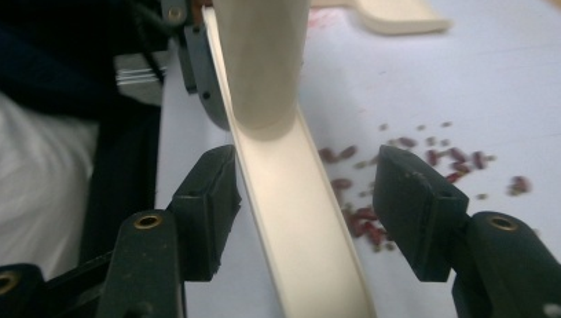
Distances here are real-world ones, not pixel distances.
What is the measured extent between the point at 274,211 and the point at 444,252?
0.05m

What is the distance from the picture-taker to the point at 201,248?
74mm

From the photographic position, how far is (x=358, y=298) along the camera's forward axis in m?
0.08

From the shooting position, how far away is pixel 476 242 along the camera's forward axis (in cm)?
6.5

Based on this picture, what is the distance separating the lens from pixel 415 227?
8.1 centimetres

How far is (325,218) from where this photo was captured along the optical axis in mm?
87

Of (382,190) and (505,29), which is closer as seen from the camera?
(382,190)

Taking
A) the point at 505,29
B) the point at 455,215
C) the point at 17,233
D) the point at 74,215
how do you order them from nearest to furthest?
the point at 455,215, the point at 17,233, the point at 74,215, the point at 505,29

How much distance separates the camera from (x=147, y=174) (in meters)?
0.29

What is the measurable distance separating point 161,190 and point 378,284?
0.17 m

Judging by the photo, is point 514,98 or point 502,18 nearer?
point 514,98

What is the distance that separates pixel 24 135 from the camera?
23.6 cm

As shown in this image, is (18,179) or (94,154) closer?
(18,179)

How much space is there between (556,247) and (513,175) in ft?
0.19

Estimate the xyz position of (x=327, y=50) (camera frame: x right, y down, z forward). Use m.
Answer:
(0.053, -0.121, 0.331)

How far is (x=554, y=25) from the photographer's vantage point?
1.179ft

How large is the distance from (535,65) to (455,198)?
0.35 metres

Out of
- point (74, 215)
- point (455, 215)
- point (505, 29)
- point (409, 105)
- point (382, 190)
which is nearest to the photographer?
point (455, 215)

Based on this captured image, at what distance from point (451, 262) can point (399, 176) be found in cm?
2.6

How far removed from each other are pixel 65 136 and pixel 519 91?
0.44 m

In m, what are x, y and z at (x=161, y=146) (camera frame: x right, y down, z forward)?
(-0.101, -0.010, 0.254)

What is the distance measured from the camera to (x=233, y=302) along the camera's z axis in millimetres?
181

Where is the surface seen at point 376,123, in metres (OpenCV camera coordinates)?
(0.085, -0.032, 0.266)
